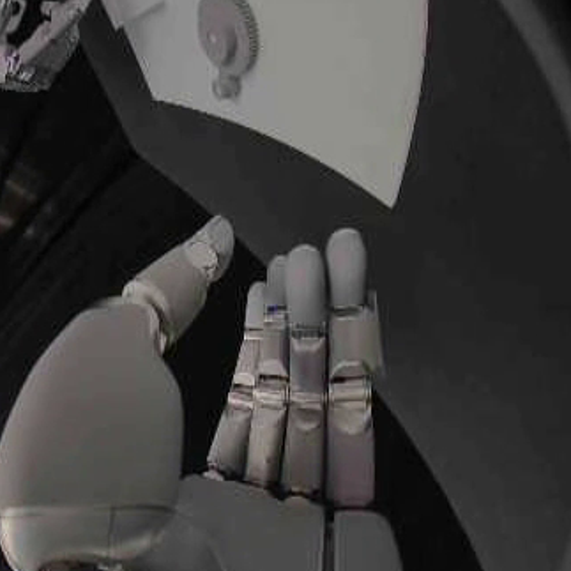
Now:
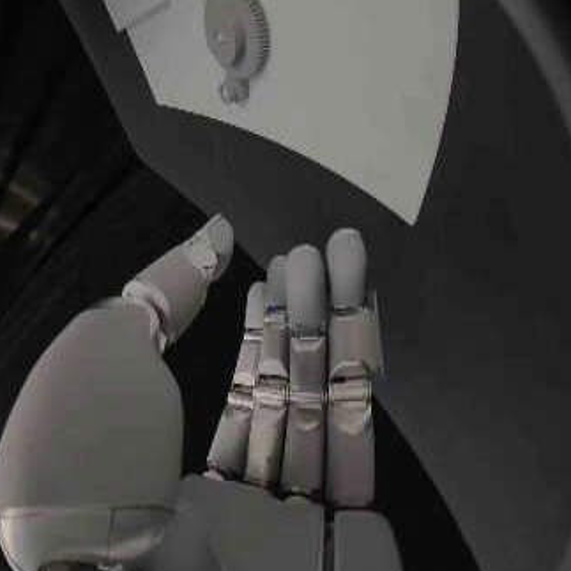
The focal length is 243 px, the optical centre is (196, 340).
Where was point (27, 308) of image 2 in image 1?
[26, 305]
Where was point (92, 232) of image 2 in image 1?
[90, 228]
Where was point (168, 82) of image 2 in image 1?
[164, 79]
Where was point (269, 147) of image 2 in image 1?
[262, 141]
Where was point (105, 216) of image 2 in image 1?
[102, 212]
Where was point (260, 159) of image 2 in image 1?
[254, 153]
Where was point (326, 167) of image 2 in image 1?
[315, 159]
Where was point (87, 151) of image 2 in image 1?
[84, 147]
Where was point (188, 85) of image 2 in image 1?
[183, 82]
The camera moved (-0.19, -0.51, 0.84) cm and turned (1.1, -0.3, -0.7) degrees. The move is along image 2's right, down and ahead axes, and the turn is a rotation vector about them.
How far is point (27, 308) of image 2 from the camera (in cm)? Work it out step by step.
Same point in image 1: (26, 305)
Lens distortion: too large to triangulate
Depth: about 138.1 cm
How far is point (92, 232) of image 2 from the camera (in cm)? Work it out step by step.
Same point in image 1: (90, 228)
Lens distortion: too large to triangulate
Depth: about 146.7 cm
